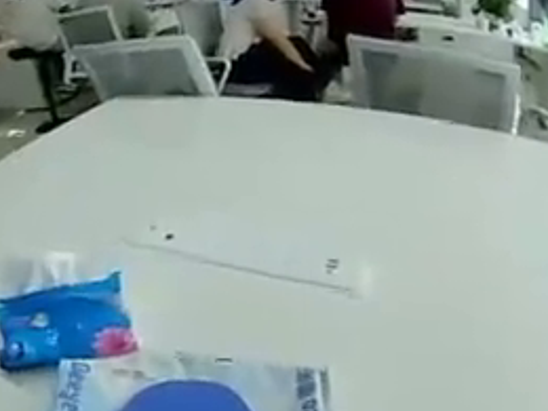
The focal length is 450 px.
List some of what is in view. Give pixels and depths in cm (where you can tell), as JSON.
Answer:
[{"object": "white power strip", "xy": [253, 258], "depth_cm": 51.4}, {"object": "white table", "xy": [538, 302]}, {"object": "blue tissue pack", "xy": [64, 321], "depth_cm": 36.1}]

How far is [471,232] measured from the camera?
56.7 centimetres

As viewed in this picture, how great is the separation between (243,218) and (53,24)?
10.511 feet

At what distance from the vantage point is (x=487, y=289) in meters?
0.47

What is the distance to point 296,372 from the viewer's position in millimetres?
349

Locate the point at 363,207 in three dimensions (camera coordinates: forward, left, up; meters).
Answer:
(0.616, -0.126, -0.001)

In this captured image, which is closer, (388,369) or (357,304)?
(388,369)

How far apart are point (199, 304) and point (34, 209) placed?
36.3cm

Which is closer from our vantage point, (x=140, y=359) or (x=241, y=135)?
(x=140, y=359)

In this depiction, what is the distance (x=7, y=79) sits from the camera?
3.85 m

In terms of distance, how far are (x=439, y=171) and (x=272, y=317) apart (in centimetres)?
44.6

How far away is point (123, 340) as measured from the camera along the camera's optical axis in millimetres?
370

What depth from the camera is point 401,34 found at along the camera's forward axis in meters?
2.81

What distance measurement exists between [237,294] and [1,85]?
4623 mm

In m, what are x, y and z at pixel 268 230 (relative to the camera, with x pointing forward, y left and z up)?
(0.565, 0.006, -0.032)

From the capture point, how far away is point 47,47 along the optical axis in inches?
119.50

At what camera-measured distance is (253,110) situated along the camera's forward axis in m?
1.01

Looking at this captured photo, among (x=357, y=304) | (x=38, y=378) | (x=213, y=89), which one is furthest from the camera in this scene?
(x=213, y=89)
